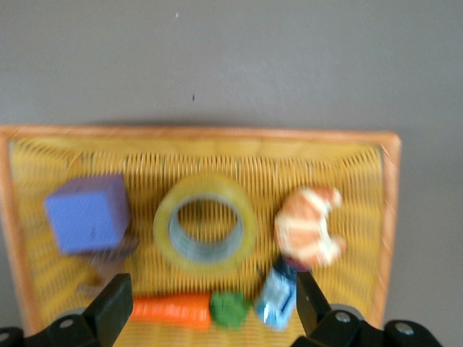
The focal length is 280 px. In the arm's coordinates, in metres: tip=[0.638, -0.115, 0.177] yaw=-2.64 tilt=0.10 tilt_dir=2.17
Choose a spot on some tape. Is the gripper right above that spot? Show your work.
Tape: pixel (206, 221)
Where the gripper would land: (220, 200)
Offset right in the image ≈ -0.017 m
Offset up in the image ≈ -0.031 m
Image right, in the arm's axes = (cos(yaw), sin(yaw)) = (cos(-2.64), sin(-2.64)) = (-0.877, -0.481)
Image up, in the arm's axes = (-sin(yaw), cos(yaw)) = (0.481, -0.877)
Move = offset right * image right + offset up * image up = -0.017 * (-0.877, -0.481) + (-0.031) * (0.481, -0.877) = (0.000, 0.035) m
Goal = tip + move = (0.638, -0.115) + (0.000, 0.035) = (0.638, -0.080) m
Length of the move = sqrt(0.000^2 + 0.035^2) = 0.035 m
Lined up (within 0.02 m)? 0.035 >= 0.02, so no
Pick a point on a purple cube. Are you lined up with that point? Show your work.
Purple cube: pixel (88, 212)
Where the gripper would land: (220, 200)
Offset right in the image ≈ -0.121 m
Offset up in the image ≈ 0.005 m, after correcting for the viewing angle (in raw pixels, the point is below the landing spot)
Image right, in the arm's axes = (cos(yaw), sin(yaw)) = (cos(-2.64), sin(-2.64)) = (-0.877, -0.481)
Image up, in the arm's axes = (-sin(yaw), cos(yaw)) = (0.481, -0.877)
Move = offset right * image right + offset up * image up = -0.121 * (-0.877, -0.481) + 0.005 * (0.481, -0.877) = (0.109, 0.054) m
Goal = tip + move = (0.638, -0.115) + (0.109, 0.054) = (0.747, -0.061) m
Length of the move = sqrt(0.109^2 + 0.054^2) = 0.122 m
Lined up (within 0.02 m)? 0.122 >= 0.02, so no
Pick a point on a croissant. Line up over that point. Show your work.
Croissant: pixel (309, 225)
Where the gripper would land: (220, 200)
Offset right in the image ≈ 0.096 m
Offset up in the image ≈ -0.025 m
Image right, in the arm's axes = (cos(yaw), sin(yaw)) = (cos(-2.64), sin(-2.64)) = (-0.877, -0.481)
Image up, in the arm's axes = (-sin(yaw), cos(yaw)) = (0.481, -0.877)
Move = offset right * image right + offset up * image up = 0.096 * (-0.877, -0.481) + (-0.025) * (0.481, -0.877) = (-0.096, -0.024) m
Goal = tip + move = (0.638, -0.115) + (-0.096, -0.024) = (0.542, -0.139) m
Length of the move = sqrt((-0.096)^2 + (-0.024)^2) = 0.099 m
Lined up before moving (within 0.02 m)? 0.099 >= 0.02, so no
